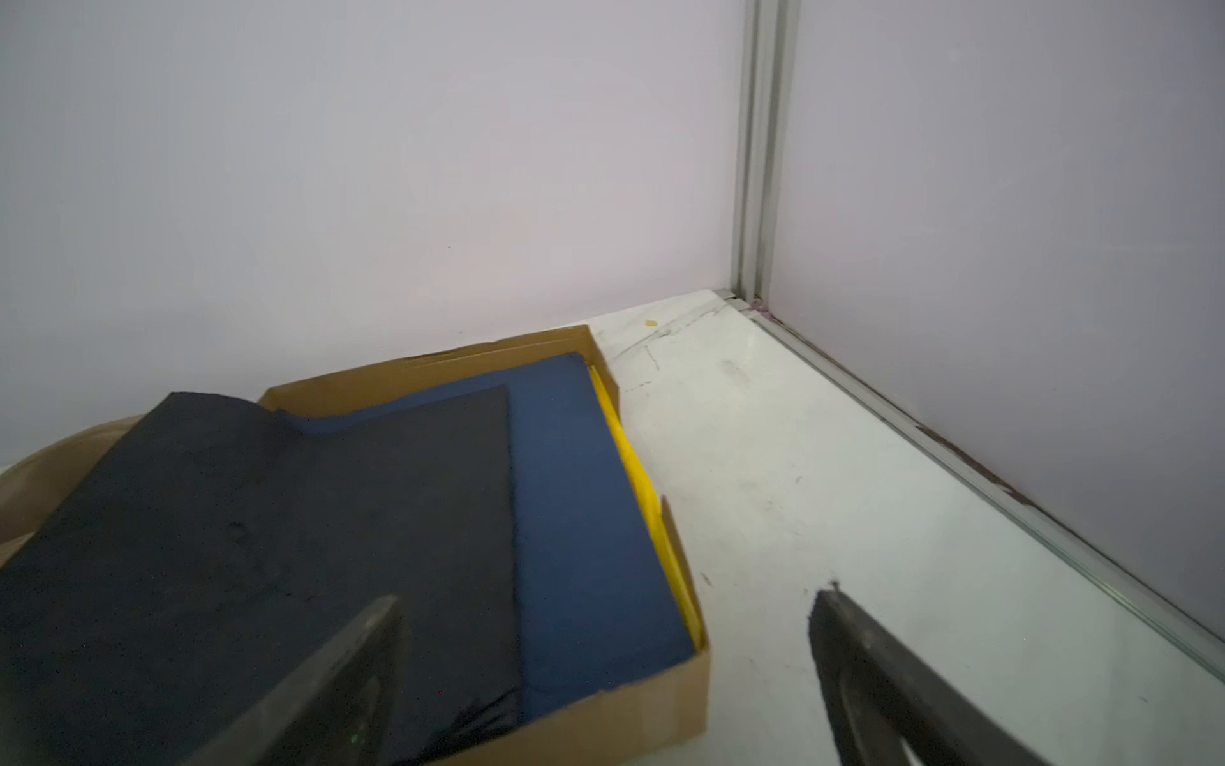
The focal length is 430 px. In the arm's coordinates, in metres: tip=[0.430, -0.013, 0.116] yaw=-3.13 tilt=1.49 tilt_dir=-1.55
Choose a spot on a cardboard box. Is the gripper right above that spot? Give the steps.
Cardboard box: at (644, 716)
Going straight down, the gripper lands at: (624, 742)
Error right in the image ≈ 0.006 m
Error up in the image ≈ 0.008 m
Image right, in the arm's axes = (cos(yaw), sin(yaw)) = (cos(-3.13), sin(-3.13)) = (-1.000, -0.012)
Image up, in the arm's axes = (-sin(yaw), cos(yaw)) = (0.012, -1.000)
Move = error right × image right + error up × image up = 0.006 × (-1.000, -0.012) + 0.008 × (0.012, -1.000) = (-0.006, -0.008) m
Target = tip + move = (0.430, -0.013) + (-0.006, -0.008) = (0.424, -0.021) m
Distance to move = √((-0.006)² + (-0.008)²) = 0.010 m
Lined up (within 0.02 m)? 0.010 < 0.02, so yes
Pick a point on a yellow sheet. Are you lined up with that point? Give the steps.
Yellow sheet: at (648, 501)
Going straight down, the gripper lands at: (624, 742)
Error right in the image ≈ 0.015 m
Error up in the image ≈ 0.082 m
Image right, in the arm's axes = (cos(yaw), sin(yaw)) = (cos(-3.13), sin(-3.13)) = (-1.000, -0.012)
Image up, in the arm's axes = (-sin(yaw), cos(yaw)) = (0.012, -1.000)
Move = error right × image right + error up × image up = 0.015 × (-1.000, -0.012) + 0.082 × (0.012, -1.000) = (-0.014, -0.082) m
Target = tip + move = (0.430, -0.013) + (-0.014, -0.082) = (0.416, -0.095) m
Distance to move = √((-0.014)² + (-0.082)²) = 0.083 m
Lined up (within 0.02 m)? 0.083 ≥ 0.02, so no
